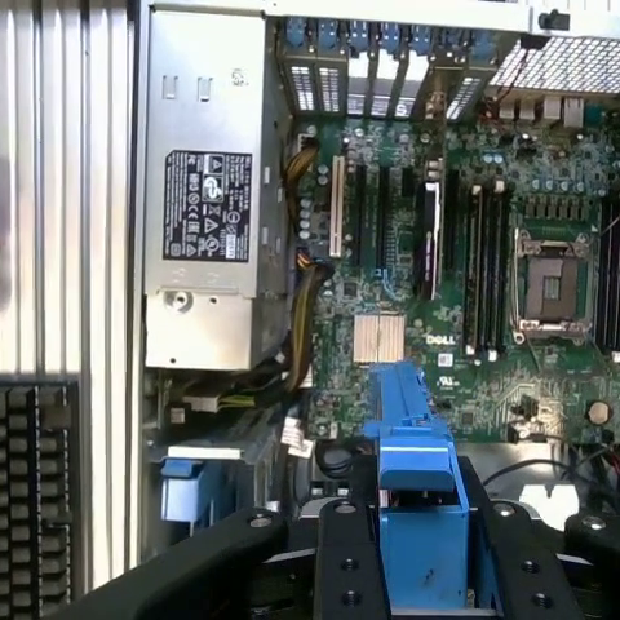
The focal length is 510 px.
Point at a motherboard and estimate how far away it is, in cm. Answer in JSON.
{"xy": [487, 258], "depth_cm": 45.4}
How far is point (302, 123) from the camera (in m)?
0.446
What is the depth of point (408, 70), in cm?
35.7
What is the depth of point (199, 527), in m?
0.343
